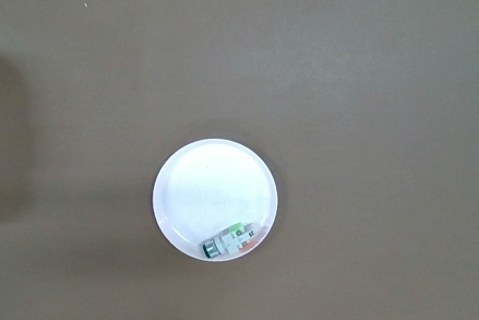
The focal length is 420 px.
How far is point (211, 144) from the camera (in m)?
0.618
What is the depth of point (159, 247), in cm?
65.9
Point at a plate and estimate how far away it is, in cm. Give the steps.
Pixel: (214, 192)
Opposite edges: (153, 199), (277, 199)
Apparent size = 277 − 153 = 124 px
Real size ≈ 18.5 cm
Distance from the camera = focal length × real size / apparent size = 420 × 18.5 / 124 = 62.7 cm
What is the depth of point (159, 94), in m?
0.616
